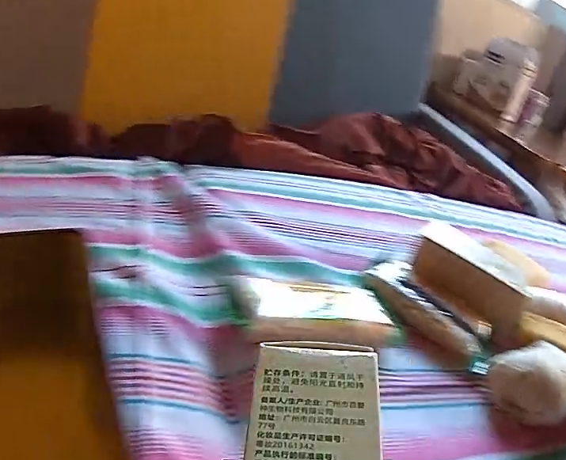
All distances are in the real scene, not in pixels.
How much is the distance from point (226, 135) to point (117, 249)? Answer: 22.5 centimeters
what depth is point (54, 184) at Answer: 38.9 centimeters
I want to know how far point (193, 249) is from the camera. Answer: 35.0 centimeters
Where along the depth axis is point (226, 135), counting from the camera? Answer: 50.9 centimeters
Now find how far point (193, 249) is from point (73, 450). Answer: 18.3 centimeters
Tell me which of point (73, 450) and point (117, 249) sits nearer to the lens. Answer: Point (73, 450)
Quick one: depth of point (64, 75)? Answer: 84.6 centimeters
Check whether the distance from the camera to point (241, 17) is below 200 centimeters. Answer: Yes
